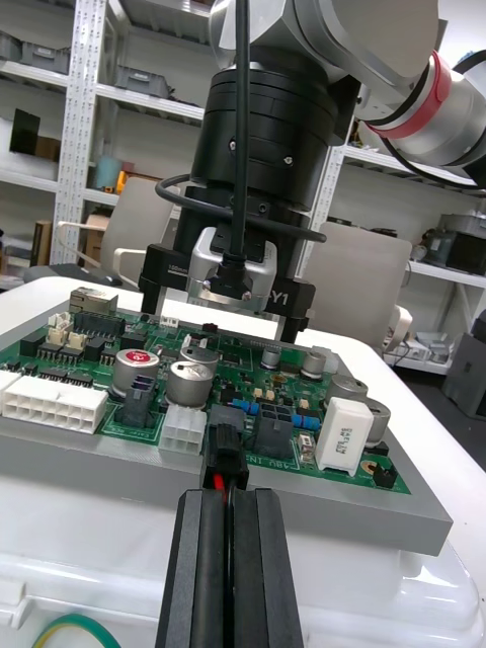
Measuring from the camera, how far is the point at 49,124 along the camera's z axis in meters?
2.481

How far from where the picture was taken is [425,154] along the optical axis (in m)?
0.329

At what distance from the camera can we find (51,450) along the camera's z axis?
0.128m

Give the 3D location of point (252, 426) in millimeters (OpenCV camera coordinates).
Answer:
(5, 41, 156)

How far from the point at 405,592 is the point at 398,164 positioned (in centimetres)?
264.9

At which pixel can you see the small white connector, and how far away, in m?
(184, 432), 0.136 m

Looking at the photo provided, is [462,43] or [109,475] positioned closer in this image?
[109,475]

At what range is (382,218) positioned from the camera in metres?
2.929

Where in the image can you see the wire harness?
[225,492]

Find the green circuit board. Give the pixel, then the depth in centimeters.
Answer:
(293, 463), 14.3 centimeters

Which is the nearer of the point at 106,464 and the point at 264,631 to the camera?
the point at 264,631

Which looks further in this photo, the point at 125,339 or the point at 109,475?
the point at 125,339

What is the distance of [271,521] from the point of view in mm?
96

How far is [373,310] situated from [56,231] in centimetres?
172.2

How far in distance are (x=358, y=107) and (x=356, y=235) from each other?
164.8 cm

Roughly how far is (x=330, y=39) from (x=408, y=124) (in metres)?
0.118

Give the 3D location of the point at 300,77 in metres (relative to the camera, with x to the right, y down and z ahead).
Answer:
(0.035, -0.141, 0.227)

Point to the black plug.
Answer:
[225,460]

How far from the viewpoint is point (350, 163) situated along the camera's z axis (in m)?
2.706

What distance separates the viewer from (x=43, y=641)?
0.484 ft

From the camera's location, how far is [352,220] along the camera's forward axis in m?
2.922
